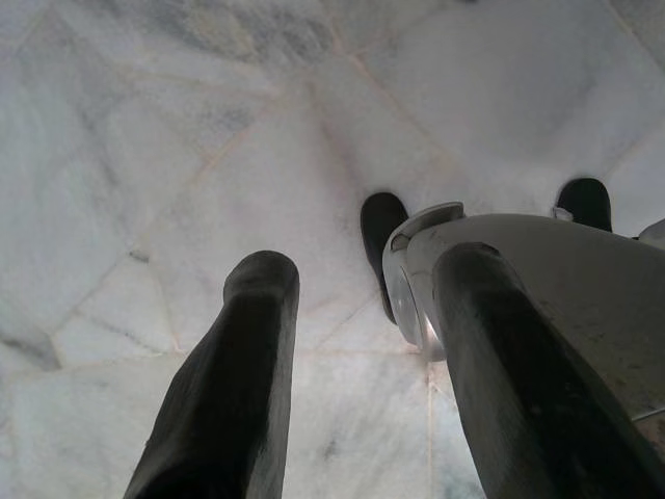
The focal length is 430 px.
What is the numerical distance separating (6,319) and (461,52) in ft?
2.477

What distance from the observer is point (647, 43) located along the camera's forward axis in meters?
0.542

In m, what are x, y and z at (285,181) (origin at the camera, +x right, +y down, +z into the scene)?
(-0.070, -0.090, 0.580)

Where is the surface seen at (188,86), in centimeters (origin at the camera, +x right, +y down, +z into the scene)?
(-19.9, -21.6, 56.9)

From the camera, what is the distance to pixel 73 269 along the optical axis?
61.4 centimetres

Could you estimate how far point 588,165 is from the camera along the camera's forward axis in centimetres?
56.5

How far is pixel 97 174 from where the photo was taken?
593 mm

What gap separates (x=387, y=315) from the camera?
1.957ft

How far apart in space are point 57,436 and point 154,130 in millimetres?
495

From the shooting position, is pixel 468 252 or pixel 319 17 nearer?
pixel 468 252

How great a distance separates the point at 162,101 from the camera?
57.3 cm

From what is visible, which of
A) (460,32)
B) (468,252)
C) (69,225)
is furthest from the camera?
(69,225)

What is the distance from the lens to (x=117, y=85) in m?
0.574

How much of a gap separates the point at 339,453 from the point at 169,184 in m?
0.463

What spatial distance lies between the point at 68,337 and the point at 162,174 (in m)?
0.288

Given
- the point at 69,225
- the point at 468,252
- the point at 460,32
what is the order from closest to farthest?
the point at 468,252 < the point at 460,32 < the point at 69,225

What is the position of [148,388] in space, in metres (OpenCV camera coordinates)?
(-0.283, 0.213, 0.633)

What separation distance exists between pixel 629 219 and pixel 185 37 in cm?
64.7

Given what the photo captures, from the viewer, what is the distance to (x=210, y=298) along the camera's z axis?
609mm

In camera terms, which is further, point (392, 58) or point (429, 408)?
point (429, 408)

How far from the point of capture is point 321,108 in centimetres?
56.6

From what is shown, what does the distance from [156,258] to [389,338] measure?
0.352m

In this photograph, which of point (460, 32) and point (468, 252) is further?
point (460, 32)
